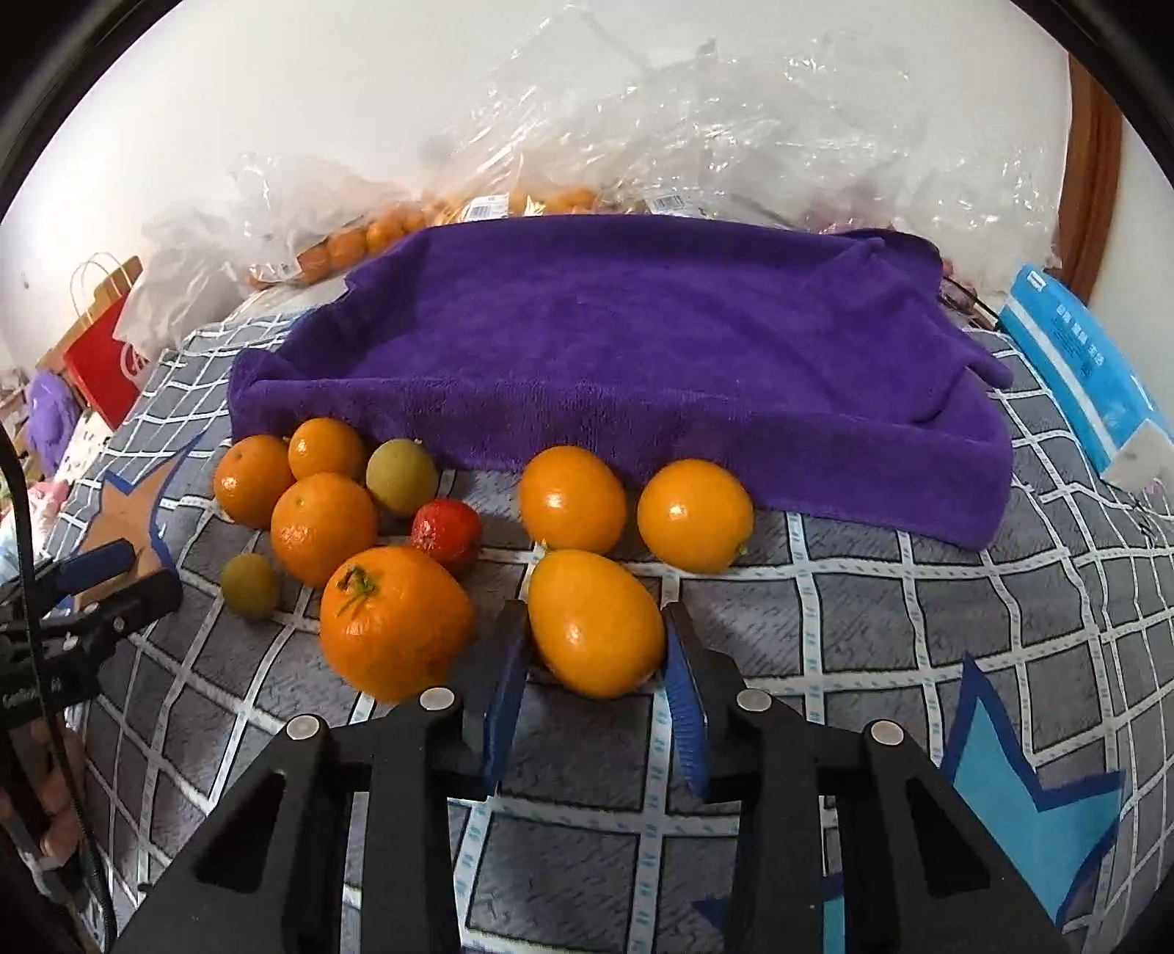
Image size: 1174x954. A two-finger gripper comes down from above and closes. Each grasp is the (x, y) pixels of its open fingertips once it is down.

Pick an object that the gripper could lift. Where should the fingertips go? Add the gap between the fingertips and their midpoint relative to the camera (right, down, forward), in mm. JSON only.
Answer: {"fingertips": [[253, 544], [256, 647]], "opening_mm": 47, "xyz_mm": [-125, 33, 128]}

